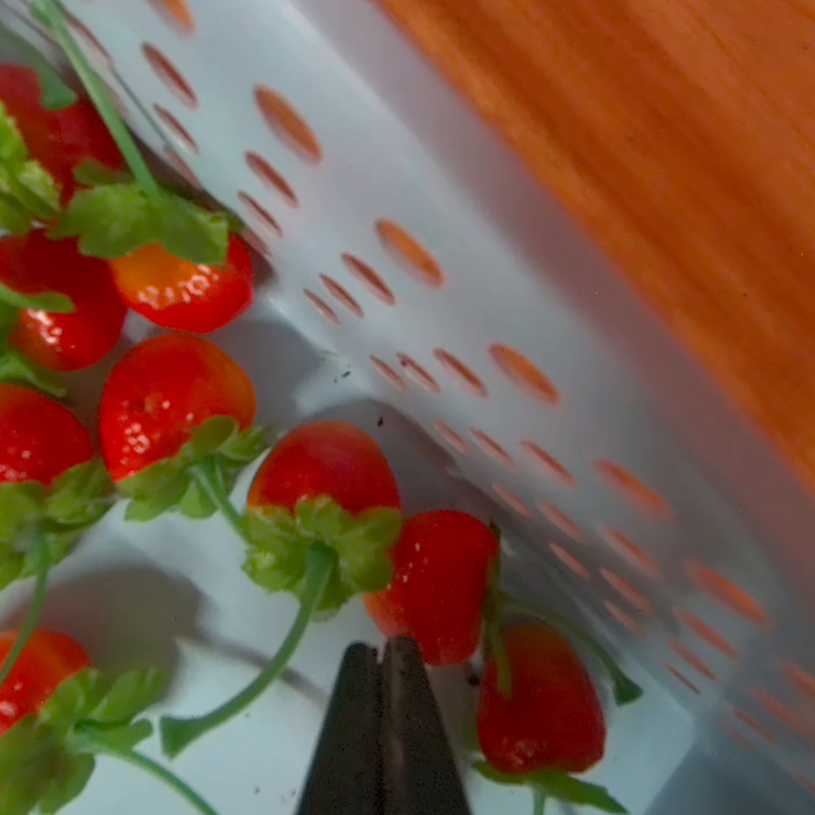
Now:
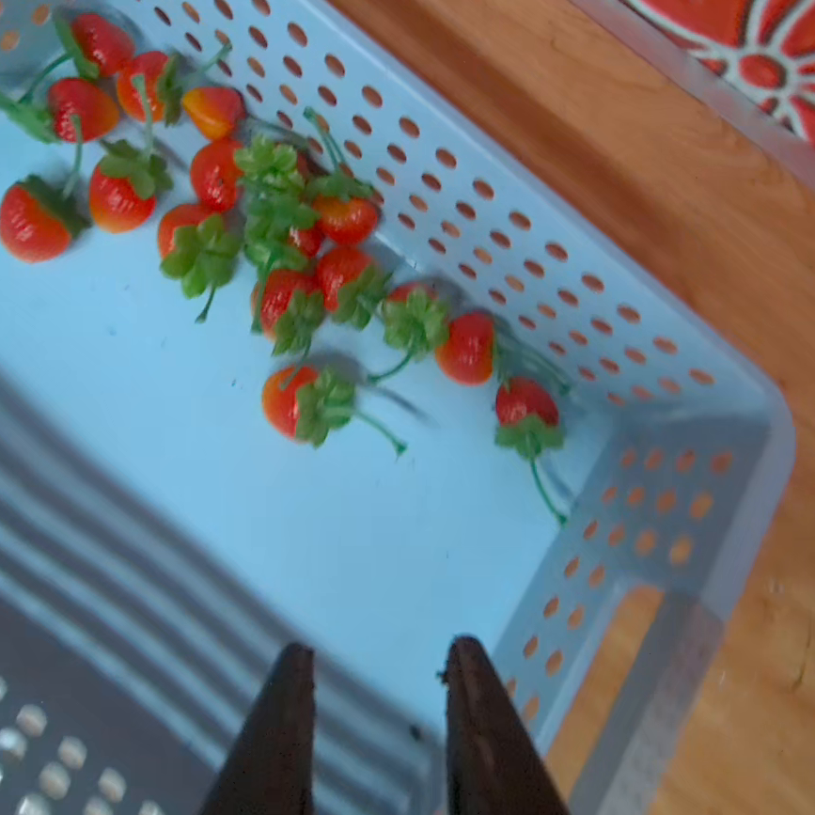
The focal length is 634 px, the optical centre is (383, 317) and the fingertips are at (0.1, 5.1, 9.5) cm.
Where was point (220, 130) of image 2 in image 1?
out of view
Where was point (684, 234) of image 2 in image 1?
out of view
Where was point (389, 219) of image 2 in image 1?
[287, 287]
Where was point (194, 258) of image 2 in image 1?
out of view
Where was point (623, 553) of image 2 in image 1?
out of view
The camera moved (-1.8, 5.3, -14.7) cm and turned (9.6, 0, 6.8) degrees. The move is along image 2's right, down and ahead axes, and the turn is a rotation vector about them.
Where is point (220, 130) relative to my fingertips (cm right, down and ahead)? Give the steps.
Same point in image 1: out of view, so can't triangulate
Depth: about 25.1 cm
Right of the camera: about -6.5 cm
Down from the camera: about -6.9 cm
From the fingertips = (right, down, depth) - fingertips = (-6.5, -6.9, 25.1) - (0.1, 5.1, 9.5) = (-6.6, -12.0, 15.6) cm
If I closed now, would that point be between the fingertips? no
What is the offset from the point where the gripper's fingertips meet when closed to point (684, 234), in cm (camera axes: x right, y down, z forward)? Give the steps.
Same point in image 1: out of view, so can't triangulate
Depth: about 30.5 cm
Right of the camera: about 14.5 cm
Down from the camera: about -3.7 cm
From the fingertips = (right, down, depth) - fingertips = (14.5, -3.7, 30.5) - (0.1, 5.1, 9.5) = (14.4, -8.8, 21.0) cm
If I closed now, would that point be between the fingertips? no
